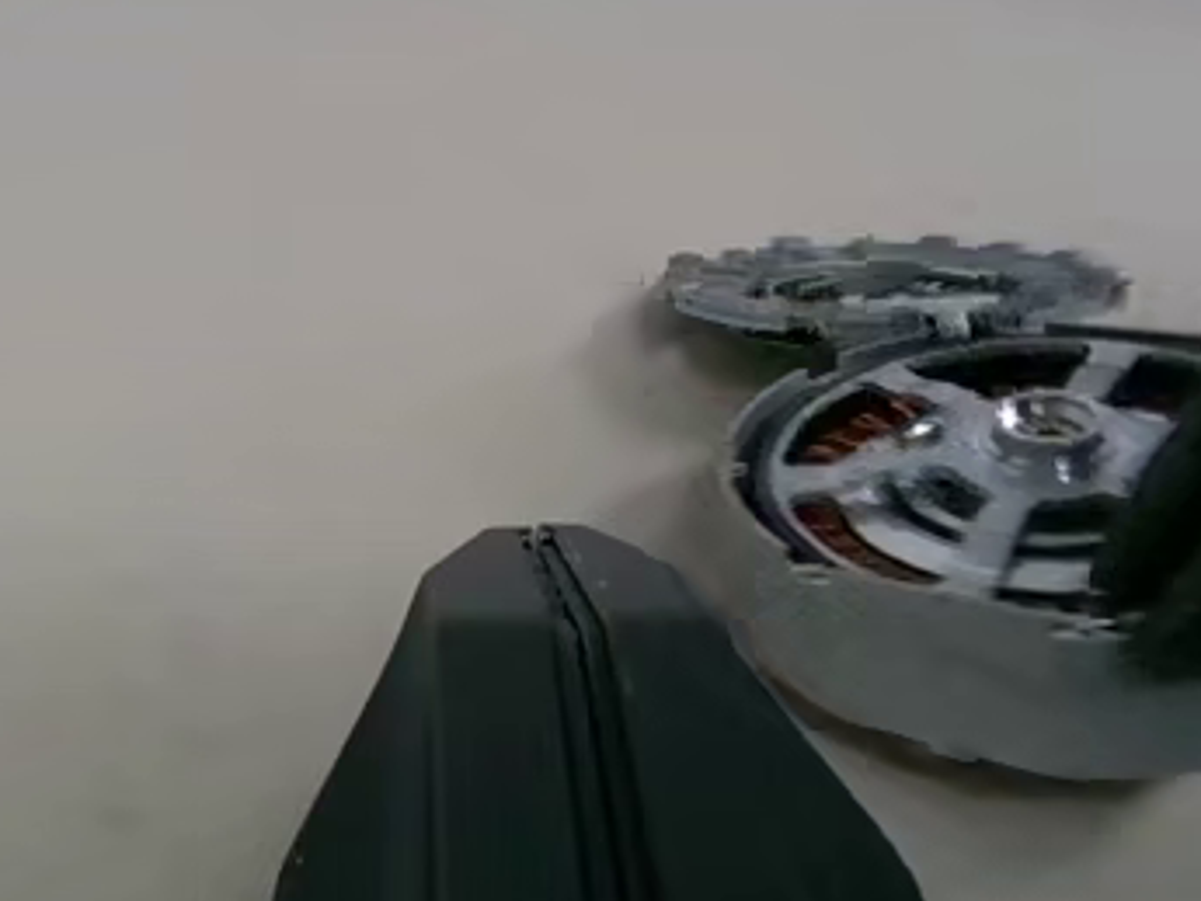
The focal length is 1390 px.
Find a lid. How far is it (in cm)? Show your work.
Position in the image: (899, 283)
Opposite edges: (663, 293), (1122, 293)
Apparent size = 1122 − 663 = 459 px
Actual size ≈ 8.7 cm
Depth = focal length × actual size / apparent size = 1390 × 8.7 / 459 = 26.3 cm
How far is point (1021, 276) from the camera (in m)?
0.257
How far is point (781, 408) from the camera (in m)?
0.211
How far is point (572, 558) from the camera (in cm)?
8.7
